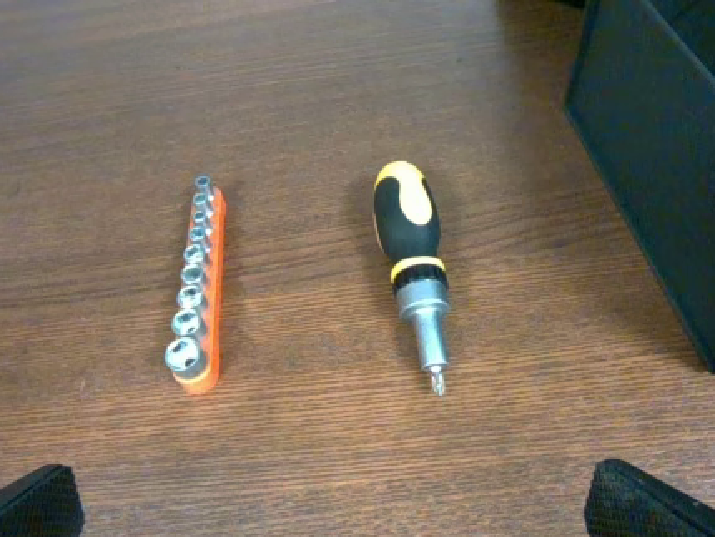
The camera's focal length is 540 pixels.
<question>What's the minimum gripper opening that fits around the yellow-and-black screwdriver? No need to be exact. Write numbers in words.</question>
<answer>two centimetres</answer>
